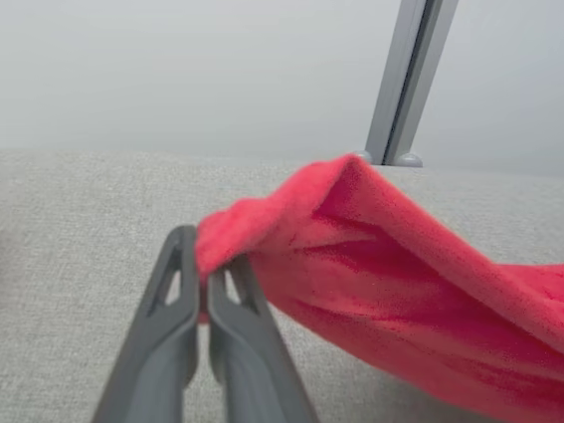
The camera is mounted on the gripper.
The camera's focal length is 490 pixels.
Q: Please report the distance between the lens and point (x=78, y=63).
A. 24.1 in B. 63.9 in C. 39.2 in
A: A. 24.1 in
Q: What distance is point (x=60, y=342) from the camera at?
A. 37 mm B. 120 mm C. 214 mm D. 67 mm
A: C. 214 mm
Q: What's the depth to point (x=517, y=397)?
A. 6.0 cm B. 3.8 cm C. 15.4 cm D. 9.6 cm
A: C. 15.4 cm
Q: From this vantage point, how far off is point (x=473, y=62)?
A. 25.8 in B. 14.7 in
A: A. 25.8 in
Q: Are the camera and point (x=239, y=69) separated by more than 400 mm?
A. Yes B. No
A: A. Yes
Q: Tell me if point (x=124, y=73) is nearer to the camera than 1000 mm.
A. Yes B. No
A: A. Yes
